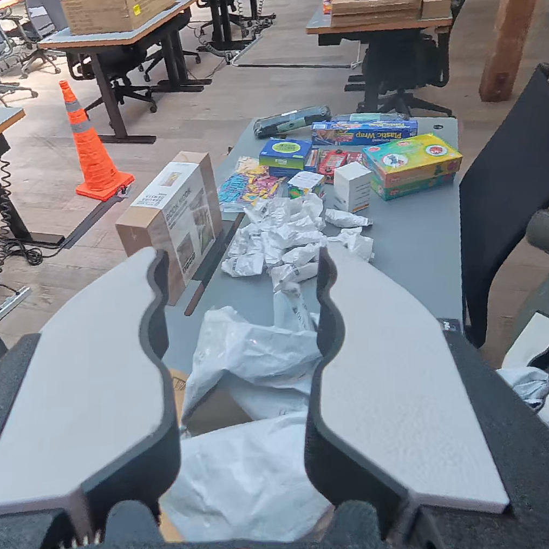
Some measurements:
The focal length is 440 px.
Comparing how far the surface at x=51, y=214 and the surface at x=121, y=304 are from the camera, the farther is the surface at x=51, y=214.
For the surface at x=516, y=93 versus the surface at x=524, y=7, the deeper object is the surface at x=516, y=93.
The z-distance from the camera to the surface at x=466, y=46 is 4.15 m.
